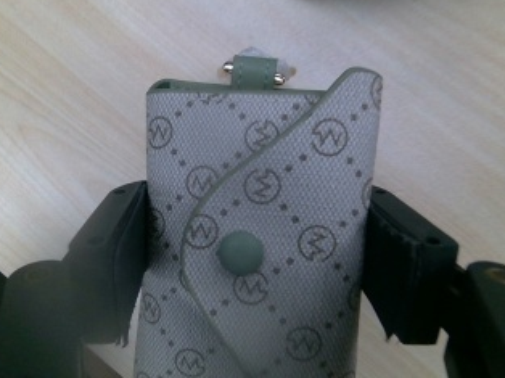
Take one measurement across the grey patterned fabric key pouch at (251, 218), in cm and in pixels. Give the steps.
Real size ≈ 5.2 cm
Opposite edges: (151, 214), (363, 224)
Size in the image = √((363 - 151)² + (224 - 214)²) = 212 px
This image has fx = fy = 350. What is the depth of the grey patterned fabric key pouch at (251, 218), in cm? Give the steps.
Distance = focal length · real size / size in the image = 350 · 5.2 / 212 = 8.6 cm
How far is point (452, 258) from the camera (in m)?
0.067
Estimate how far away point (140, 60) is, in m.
0.156
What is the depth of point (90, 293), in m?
0.069
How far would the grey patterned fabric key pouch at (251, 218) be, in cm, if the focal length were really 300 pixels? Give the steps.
Distance = focal length · real size / size in the image = 300 · 5.2 / 212 = 7.4 cm
